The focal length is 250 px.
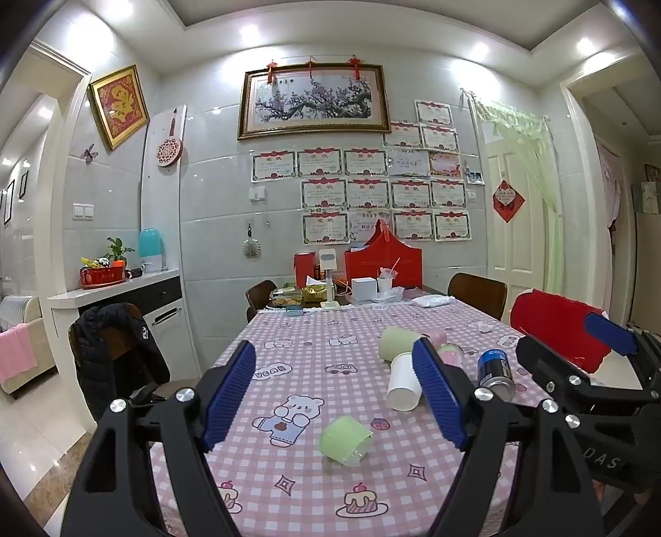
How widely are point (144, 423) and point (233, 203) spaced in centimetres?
156.9

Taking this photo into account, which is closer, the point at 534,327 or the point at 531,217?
the point at 534,327

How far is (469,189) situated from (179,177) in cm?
195.2

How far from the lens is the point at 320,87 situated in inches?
52.85

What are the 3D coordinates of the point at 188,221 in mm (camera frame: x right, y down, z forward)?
(-936, -355, 1446)

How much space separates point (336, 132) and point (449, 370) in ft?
5.287

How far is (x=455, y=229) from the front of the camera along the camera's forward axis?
4.971ft

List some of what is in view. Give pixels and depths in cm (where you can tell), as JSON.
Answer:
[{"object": "red bag", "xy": [383, 262]}, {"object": "larger pale-green cup", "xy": [397, 341], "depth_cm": 50.3}, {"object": "white paper cup", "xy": [404, 382], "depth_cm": 36.0}, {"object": "pink checked tablecloth", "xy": [314, 364], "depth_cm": 55.2}, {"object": "small light-green cup", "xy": [345, 440], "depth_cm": 25.1}, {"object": "jacket-draped chair", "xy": [113, 351]}]

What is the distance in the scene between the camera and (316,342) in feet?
2.221

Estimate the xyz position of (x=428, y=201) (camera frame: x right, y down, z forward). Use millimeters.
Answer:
(609, -473, 1486)

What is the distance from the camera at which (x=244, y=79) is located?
1.309 m

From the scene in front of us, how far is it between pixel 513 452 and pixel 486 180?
1.775m

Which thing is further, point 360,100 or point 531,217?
point 531,217

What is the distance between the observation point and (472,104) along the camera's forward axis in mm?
1370

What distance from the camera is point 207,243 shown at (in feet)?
4.829

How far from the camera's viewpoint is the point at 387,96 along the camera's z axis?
1.379 meters

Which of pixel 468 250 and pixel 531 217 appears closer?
pixel 468 250

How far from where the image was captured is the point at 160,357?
2.936 feet
